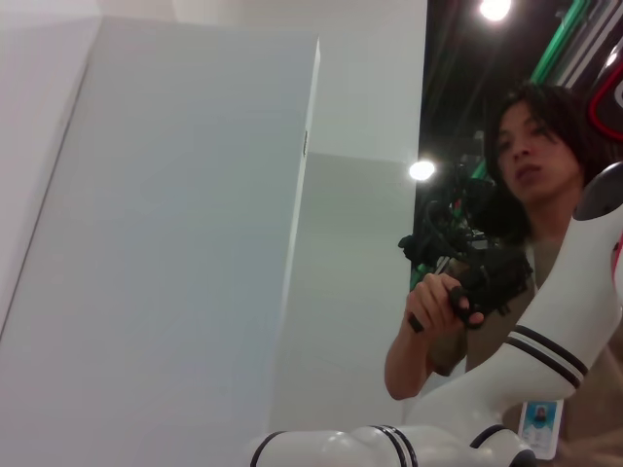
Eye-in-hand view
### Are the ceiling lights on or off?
The ceiling lights are on.

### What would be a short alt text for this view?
Person holding a device behind a white robot arm

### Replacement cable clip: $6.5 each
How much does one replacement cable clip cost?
One replacement cable clip costs $6.5.

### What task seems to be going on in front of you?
Someone seems to be operating a black handheld device next to a robot arm.

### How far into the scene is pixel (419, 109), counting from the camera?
Around 233.3 cm

